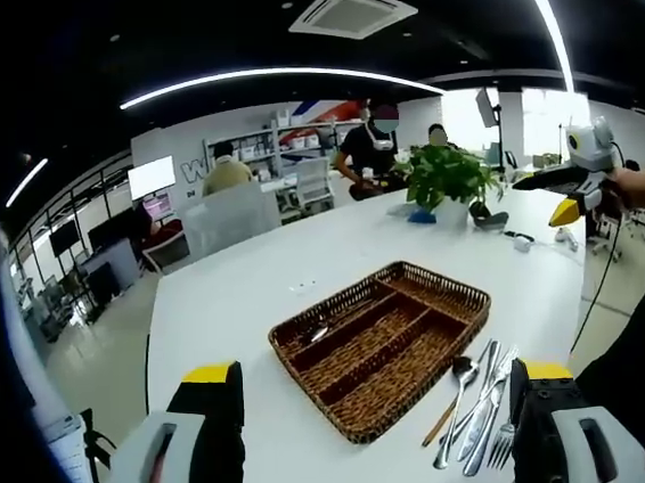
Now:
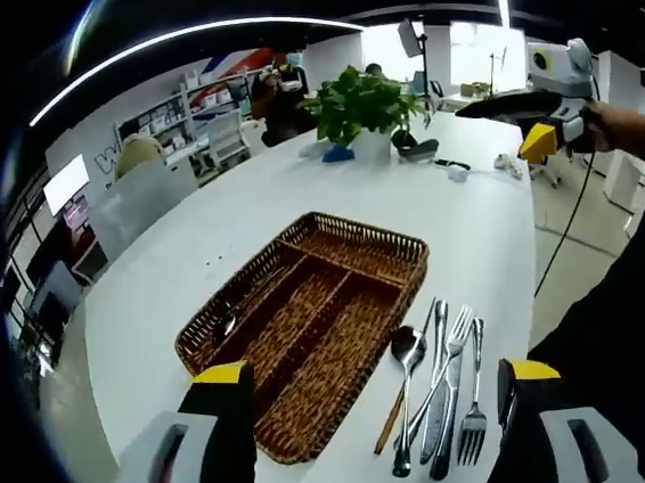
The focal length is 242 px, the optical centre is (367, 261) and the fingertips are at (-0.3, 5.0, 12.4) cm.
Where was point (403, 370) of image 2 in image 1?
[458, 385]
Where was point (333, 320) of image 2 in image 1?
[409, 343]
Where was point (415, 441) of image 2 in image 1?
[456, 442]
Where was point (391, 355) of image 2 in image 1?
[451, 374]
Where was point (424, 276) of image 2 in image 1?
[485, 321]
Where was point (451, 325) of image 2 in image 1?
[501, 357]
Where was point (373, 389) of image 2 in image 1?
[432, 396]
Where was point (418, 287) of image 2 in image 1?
[480, 329]
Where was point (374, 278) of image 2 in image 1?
[447, 315]
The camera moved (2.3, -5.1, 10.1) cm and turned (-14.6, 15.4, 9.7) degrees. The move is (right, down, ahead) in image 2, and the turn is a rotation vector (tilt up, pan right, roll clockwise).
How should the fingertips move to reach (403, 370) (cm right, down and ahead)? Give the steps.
Match in image 1: (458, 385)
Lens distortion: too large to triangulate
Estimated depth ≈ 27.6 cm
Right of the camera ≈ 4.4 cm
Down from the camera ≈ 13.4 cm
From the fingertips = (right, down, depth) - fingertips = (4.4, 13.4, 27.6) - (-0.3, 5.0, 12.4) = (4.7, 8.4, 15.2) cm
Would the fingertips close on that exact spot? no
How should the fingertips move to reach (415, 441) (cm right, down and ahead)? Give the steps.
Match in image 1: (456, 442)
Lens distortion: large, but it has little effect on this depth
With the camera's turn undone = (456, 442) rotated by (14.6, -15.4, -9.7) degrees = (400, 343)
Disparity in y = 343 - 441 = -98 px
Pixels from centre = 343 - 261 = 82 px
Depth = (focal length * move down - pixels from centre * move ahead) / disparity = (242 * (-5.1) - 82 * 10.1) / (-98) = (-1234.2 - 828.2) / (-98) = -2062.4 / (-98) = 21.0 cm
Right of the camera ≈ 5.3 cm
Down from the camera ≈ 20.0 cm
From the fingertips = (right, down, depth) - fingertips = (5.3, 20.0, 21.0) - (-0.3, 5.0, 12.4) = (5.6, 15.0, 8.6) cm
Would the fingertips close on that exact spot? no
